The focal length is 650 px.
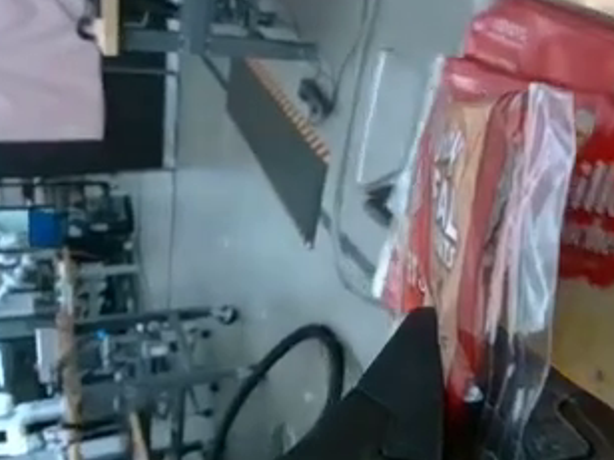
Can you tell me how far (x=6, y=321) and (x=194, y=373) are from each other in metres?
2.243

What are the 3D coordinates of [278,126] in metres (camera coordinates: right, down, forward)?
(-0.124, -0.486, 3.078)

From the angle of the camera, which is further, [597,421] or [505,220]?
[505,220]

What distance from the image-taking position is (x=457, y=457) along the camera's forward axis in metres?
0.085

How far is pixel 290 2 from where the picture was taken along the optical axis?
284.5cm

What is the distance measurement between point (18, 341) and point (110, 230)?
1299 millimetres

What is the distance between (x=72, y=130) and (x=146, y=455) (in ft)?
7.957

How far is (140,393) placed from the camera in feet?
11.457

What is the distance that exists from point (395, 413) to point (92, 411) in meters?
3.562

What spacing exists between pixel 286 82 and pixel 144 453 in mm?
1941

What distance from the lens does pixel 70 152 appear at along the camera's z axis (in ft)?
15.955

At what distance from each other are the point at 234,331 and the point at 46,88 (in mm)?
2084

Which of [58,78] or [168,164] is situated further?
[168,164]

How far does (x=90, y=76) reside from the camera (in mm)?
4561

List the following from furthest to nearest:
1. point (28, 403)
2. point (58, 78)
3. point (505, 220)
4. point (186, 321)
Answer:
point (58, 78) > point (186, 321) > point (28, 403) > point (505, 220)

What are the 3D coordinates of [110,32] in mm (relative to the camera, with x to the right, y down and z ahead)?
(-673, -688, 2352)

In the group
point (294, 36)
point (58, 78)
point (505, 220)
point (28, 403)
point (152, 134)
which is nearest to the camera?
point (505, 220)

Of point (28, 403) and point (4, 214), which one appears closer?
point (28, 403)

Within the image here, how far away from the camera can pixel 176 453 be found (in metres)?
3.853

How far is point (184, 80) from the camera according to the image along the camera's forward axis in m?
4.588

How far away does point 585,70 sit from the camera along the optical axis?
0.614 feet

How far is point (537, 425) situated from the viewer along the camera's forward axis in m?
0.063

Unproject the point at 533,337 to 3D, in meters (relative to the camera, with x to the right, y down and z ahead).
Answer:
(0.028, 0.013, 0.076)
